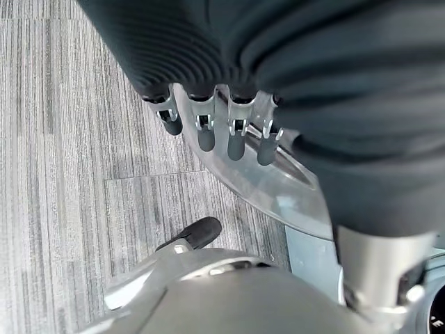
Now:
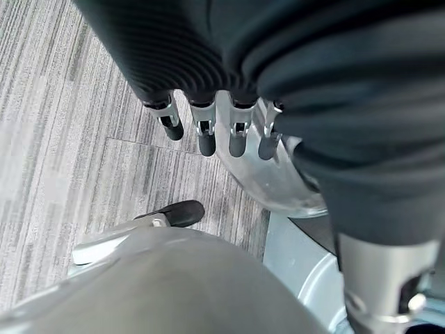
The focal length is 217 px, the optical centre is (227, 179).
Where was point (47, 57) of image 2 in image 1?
[19, 116]
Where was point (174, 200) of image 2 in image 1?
[188, 222]
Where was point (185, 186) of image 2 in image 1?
[195, 204]
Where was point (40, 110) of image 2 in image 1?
[28, 172]
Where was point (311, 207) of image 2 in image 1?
hidden
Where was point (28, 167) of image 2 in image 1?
[34, 233]
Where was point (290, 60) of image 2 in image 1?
on the gripper
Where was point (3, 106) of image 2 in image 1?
out of view
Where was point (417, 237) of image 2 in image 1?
on the gripper
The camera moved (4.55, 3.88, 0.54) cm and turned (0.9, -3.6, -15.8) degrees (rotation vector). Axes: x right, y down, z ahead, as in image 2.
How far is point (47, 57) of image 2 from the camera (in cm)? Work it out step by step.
Match in image 1: (19, 116)
Lens distortion: small
Corrected for the turn = (19, 116) rotated by (-0.9, 3.6, 15.8) degrees = (67, 74)
Disparity in x = 67 − 47 = 20 px
Pixels from centre = 67 − 227 = -160 px
Depth = (focal length × move right − pixels from centre × move ahead) ÷ disparity = (217 × 4.55 − (-160) × 0.54) ÷ 20 = (987.35 − (-86.4)) ÷ 20 = 1073.75 ÷ 20 = 53.7 cm
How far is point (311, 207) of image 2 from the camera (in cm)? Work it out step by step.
Match in image 1: hidden, so can't triangulate
Estimated depth ≈ 24.2 cm
